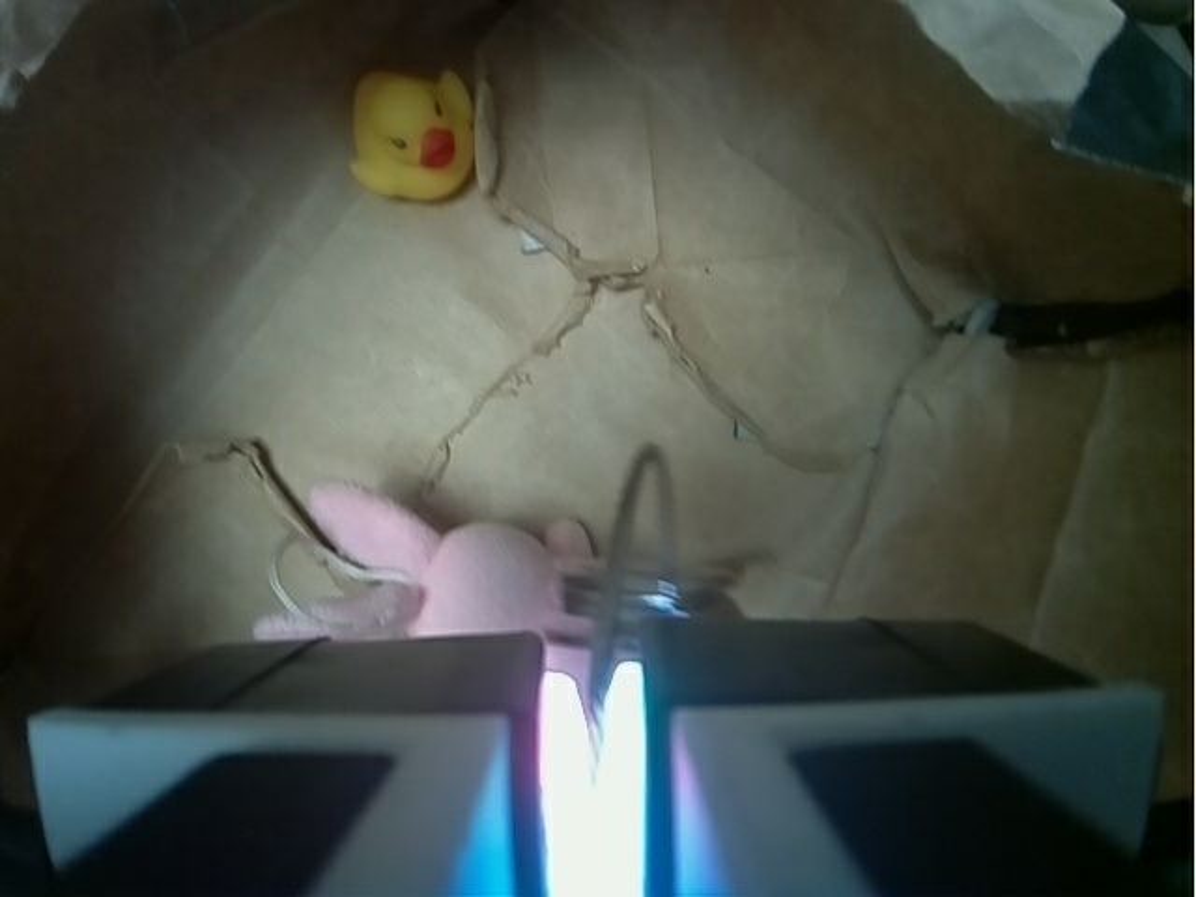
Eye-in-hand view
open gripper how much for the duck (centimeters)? Approx. 3.1 cm.
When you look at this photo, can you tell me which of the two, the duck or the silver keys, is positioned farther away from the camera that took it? The silver keys.
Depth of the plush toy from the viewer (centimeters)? Approx. 13.4 cm.
